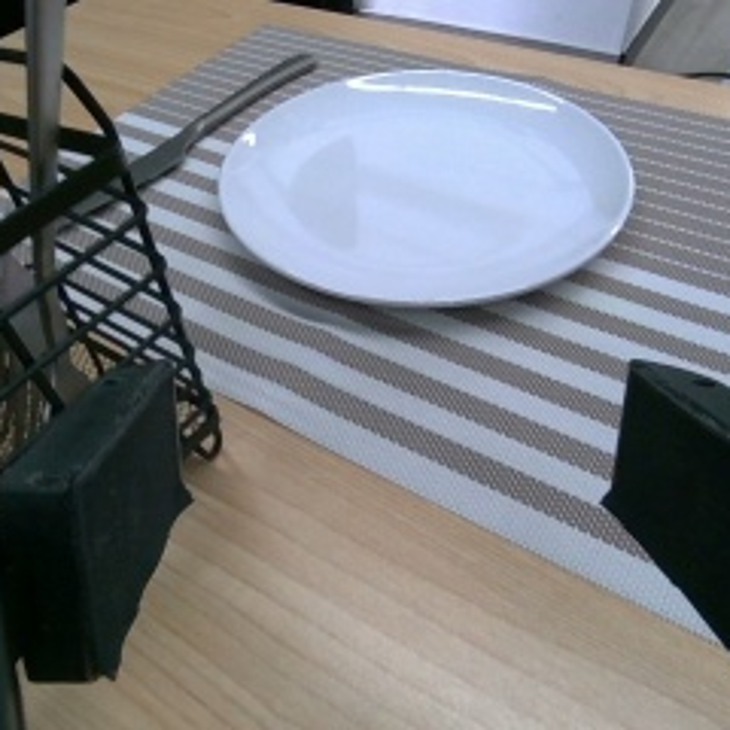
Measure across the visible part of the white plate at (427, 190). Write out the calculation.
Real span ~ 19.5 cm
Opposite edges: (220, 188), (634, 188)
Span in the image = 634 - 220 = 414 px
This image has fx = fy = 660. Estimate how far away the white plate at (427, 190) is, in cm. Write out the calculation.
Distance from the camera = focal length * real span / span in the image = 660 * 19.5 / 414 = 31.1 cm
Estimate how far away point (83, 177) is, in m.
0.140
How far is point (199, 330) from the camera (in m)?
0.285
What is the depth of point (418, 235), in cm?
31.2
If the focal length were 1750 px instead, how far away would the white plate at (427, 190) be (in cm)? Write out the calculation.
Distance from the camera = focal length * real span / span in the image = 1750 * 19.5 / 414 = 82.4 cm
